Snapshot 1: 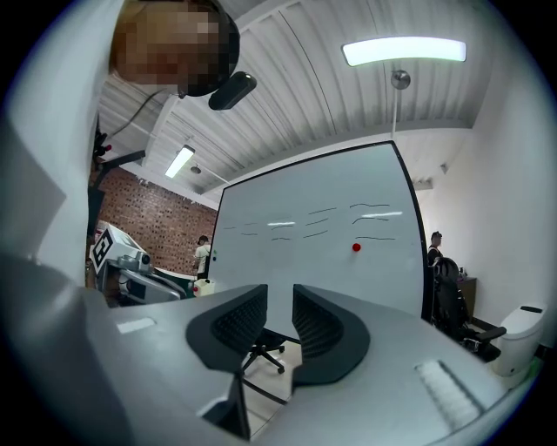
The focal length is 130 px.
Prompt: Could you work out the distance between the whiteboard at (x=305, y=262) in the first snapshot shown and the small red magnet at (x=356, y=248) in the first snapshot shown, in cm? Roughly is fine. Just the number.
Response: 18

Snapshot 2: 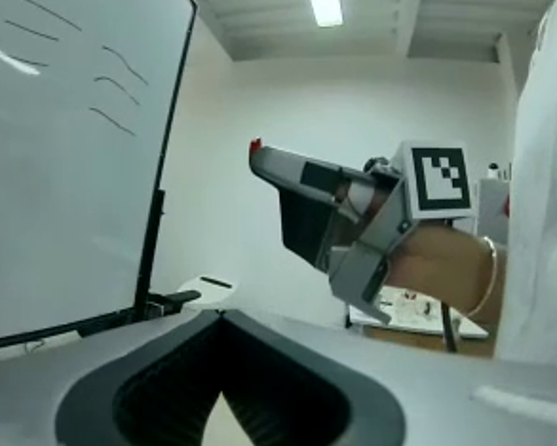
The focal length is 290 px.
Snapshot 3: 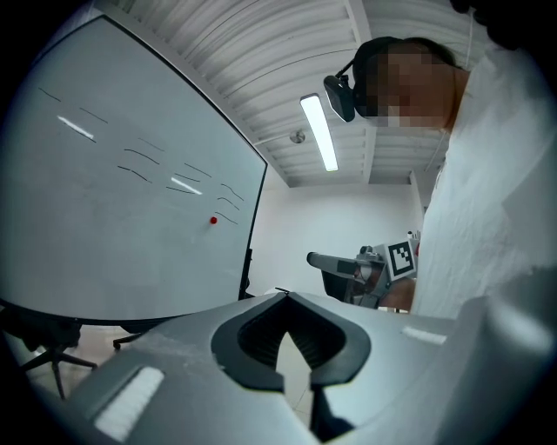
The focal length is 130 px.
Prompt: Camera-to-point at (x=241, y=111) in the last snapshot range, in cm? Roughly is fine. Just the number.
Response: 142

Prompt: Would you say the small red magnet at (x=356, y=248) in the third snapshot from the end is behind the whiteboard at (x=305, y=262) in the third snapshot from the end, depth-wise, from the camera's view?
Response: No

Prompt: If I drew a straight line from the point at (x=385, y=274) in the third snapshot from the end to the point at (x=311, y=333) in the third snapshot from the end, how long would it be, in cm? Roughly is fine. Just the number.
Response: 38

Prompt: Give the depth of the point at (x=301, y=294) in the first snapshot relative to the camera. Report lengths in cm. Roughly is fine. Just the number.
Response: 9

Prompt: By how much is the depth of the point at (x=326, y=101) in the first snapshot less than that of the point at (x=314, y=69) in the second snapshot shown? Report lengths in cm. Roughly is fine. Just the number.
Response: 124

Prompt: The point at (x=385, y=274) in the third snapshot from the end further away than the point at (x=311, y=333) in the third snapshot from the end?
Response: Yes

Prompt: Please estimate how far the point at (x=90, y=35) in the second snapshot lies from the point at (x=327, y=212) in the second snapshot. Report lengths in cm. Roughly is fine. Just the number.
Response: 47

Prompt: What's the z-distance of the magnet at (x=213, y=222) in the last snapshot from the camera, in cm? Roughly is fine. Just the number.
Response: 46

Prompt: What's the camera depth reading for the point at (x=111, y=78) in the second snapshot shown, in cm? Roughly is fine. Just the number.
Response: 42

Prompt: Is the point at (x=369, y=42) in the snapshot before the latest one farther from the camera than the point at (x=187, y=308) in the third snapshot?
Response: Yes

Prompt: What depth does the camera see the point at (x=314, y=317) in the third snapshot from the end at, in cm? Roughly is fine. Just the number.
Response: 7

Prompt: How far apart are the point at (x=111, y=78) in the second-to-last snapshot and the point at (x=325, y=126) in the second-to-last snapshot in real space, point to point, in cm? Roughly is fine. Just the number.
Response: 209

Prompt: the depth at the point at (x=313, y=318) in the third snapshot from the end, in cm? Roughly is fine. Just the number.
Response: 7

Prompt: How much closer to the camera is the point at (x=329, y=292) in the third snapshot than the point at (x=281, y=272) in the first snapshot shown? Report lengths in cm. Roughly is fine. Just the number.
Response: 25

